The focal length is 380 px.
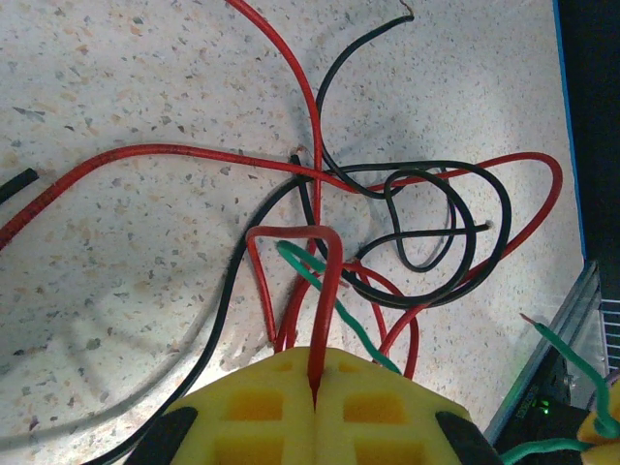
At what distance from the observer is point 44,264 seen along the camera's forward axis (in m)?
0.101

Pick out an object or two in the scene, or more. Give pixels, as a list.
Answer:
- green cable (357,328)
- bent red cable (327,291)

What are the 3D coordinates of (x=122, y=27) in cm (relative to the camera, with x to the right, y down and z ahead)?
(-5.8, -6.4, 11.6)

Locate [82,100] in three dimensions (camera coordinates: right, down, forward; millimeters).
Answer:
(-66, -38, 108)

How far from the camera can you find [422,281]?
0.228 m

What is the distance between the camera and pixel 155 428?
0.059m

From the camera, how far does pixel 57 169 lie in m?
0.104

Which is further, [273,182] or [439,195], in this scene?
[439,195]

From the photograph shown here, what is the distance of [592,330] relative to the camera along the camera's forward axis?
50.5 cm

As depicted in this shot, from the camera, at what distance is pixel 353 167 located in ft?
0.602

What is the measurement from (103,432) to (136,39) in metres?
0.121

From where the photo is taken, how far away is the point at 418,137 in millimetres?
229

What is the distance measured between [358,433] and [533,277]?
1.200 feet

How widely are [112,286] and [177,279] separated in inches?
0.79

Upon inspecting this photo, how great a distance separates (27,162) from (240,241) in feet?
0.226

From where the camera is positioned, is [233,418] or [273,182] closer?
[233,418]

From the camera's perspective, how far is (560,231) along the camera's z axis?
0.425 metres

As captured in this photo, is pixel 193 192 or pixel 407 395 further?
pixel 193 192
